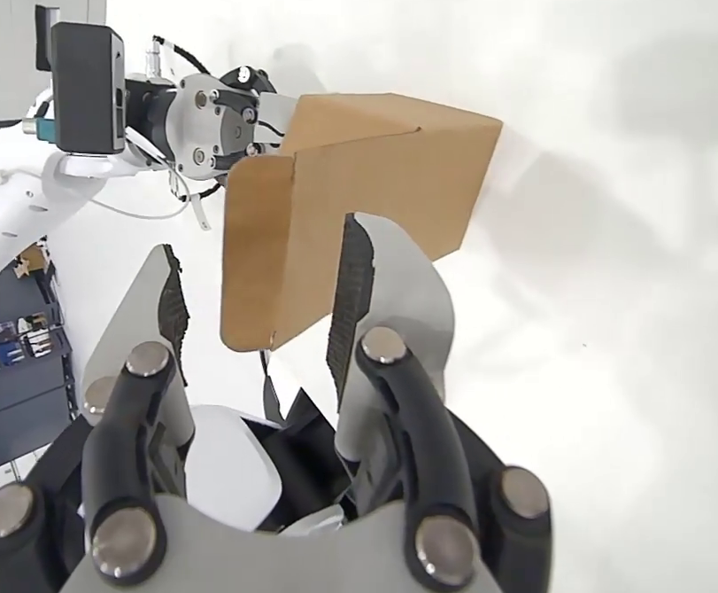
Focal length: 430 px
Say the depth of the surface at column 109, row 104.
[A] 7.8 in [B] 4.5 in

[A] 7.8 in

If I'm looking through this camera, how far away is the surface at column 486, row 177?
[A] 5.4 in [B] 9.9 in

[B] 9.9 in

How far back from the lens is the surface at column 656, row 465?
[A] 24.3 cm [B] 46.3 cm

[A] 24.3 cm

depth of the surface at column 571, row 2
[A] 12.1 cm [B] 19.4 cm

[B] 19.4 cm

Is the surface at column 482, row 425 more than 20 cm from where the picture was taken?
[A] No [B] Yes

[B] Yes

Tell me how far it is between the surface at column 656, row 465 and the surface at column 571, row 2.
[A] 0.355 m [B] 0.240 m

[B] 0.240 m

